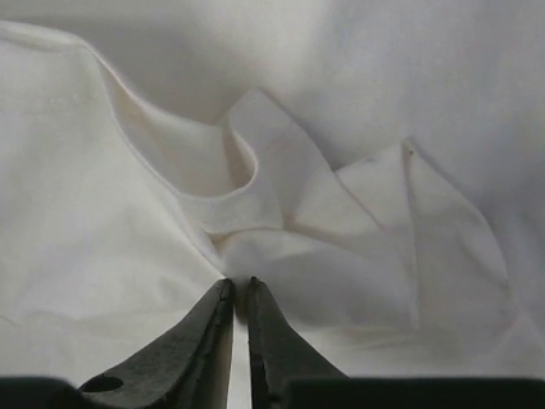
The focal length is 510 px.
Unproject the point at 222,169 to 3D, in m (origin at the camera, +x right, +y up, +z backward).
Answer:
(-0.015, 0.010, -0.152)

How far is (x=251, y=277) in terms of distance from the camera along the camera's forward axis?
15.1 centimetres

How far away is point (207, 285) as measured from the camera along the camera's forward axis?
16.0 cm

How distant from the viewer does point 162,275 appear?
166mm

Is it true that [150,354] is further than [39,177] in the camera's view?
No

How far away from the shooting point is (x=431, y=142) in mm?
144

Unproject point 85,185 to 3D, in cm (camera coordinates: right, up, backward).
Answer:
(-6.5, 0.7, -17.3)

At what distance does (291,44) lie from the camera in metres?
0.148

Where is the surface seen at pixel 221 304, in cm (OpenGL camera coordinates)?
(-1.3, -2.6, -13.0)

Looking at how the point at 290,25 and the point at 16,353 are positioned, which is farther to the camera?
the point at 16,353

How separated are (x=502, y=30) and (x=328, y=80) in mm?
46

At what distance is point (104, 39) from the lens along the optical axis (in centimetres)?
16.7

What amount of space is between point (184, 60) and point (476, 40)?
0.279 ft

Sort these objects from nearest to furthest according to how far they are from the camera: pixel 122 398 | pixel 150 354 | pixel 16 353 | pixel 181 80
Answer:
pixel 122 398 < pixel 150 354 < pixel 181 80 < pixel 16 353

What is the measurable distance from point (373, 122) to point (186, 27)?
6.4 centimetres

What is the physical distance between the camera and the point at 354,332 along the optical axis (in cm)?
15.5

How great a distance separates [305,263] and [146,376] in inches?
3.03

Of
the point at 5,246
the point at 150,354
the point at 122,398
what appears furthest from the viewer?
the point at 5,246

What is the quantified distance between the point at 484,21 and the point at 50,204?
5.90 inches

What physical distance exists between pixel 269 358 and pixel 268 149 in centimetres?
7.4

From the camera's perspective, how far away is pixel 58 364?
209mm

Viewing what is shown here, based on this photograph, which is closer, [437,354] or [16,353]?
[437,354]

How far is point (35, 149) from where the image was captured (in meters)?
0.172
